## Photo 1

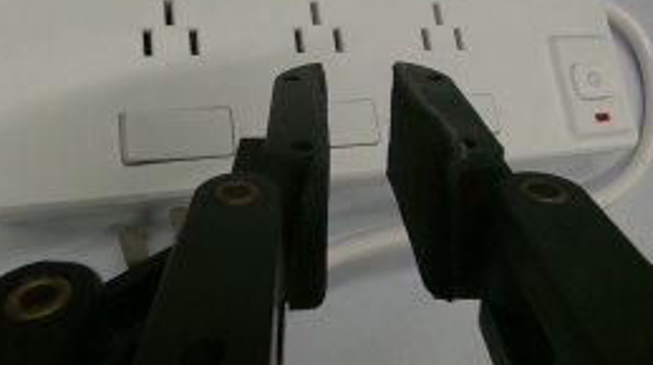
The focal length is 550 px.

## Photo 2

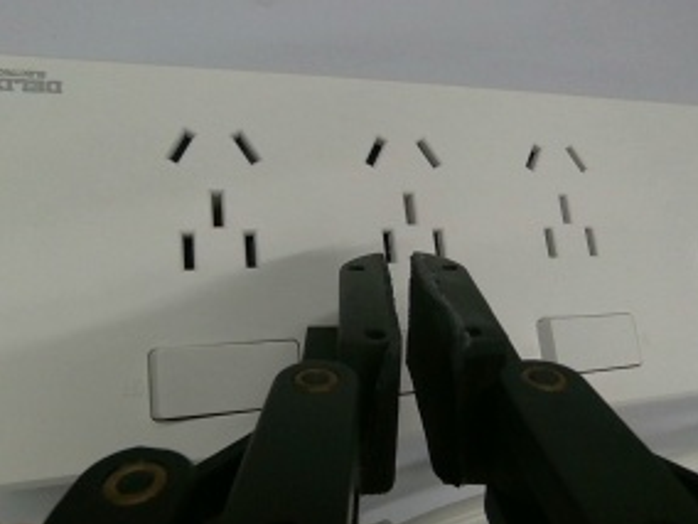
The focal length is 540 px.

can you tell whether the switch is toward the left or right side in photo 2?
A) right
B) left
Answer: A) right
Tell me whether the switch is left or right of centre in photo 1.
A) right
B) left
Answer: B) left
